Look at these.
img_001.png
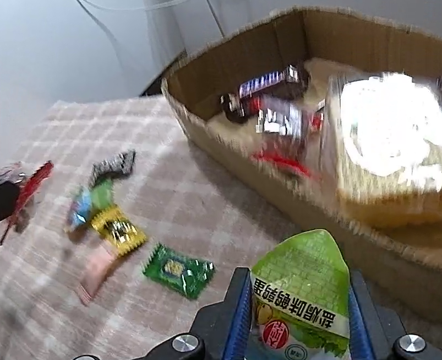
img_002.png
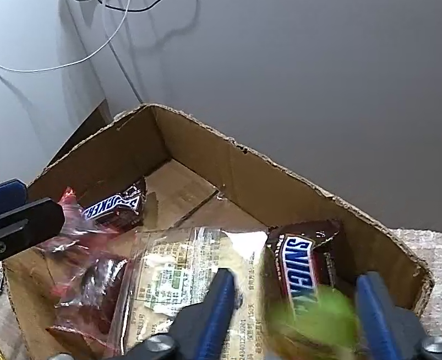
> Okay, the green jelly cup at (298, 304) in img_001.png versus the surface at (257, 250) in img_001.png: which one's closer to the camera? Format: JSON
{"value": "green jelly cup at (298, 304) in img_001.png"}
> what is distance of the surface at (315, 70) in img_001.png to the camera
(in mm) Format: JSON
{"value_mm": 309}
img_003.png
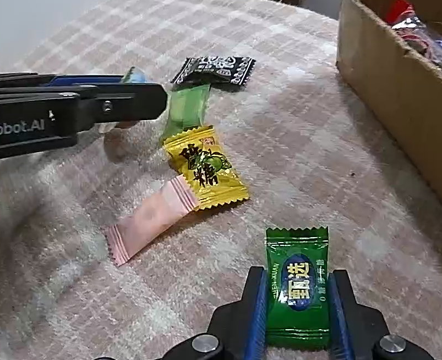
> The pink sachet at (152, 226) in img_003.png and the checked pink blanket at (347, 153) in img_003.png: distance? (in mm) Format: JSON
{"value_mm": 98}
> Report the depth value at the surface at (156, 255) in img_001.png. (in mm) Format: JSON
{"value_mm": 222}
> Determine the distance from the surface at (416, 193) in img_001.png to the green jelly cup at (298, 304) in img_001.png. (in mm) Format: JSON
{"value_mm": 93}
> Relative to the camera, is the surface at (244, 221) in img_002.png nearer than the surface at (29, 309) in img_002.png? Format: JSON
{"value": false}
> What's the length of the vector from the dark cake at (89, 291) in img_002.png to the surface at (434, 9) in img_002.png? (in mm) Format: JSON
{"value_mm": 529}
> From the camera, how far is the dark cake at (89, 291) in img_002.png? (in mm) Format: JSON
{"value_mm": 188}
